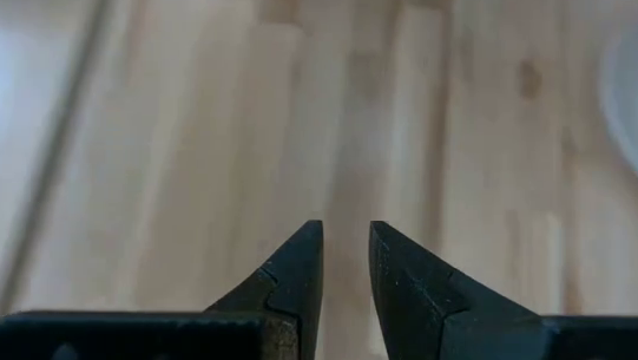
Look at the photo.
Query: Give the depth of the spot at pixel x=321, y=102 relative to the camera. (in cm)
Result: 30.9
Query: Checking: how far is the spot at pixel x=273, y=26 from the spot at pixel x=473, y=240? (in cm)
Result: 23.7
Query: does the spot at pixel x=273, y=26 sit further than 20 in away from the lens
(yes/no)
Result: No.
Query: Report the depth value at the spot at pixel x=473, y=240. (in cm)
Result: 28.5
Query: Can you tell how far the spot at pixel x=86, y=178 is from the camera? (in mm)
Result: 298
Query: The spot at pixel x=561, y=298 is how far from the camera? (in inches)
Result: 10.9
